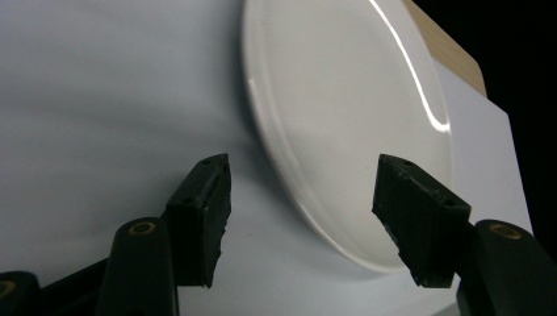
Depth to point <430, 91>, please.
24.3 centimeters
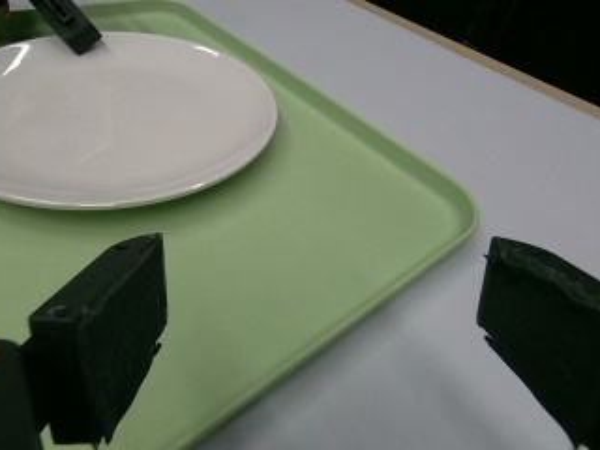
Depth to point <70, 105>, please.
26.9 centimeters
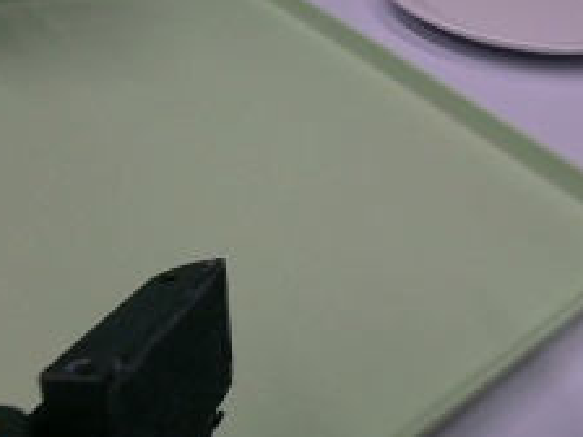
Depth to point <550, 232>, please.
22.5 centimeters
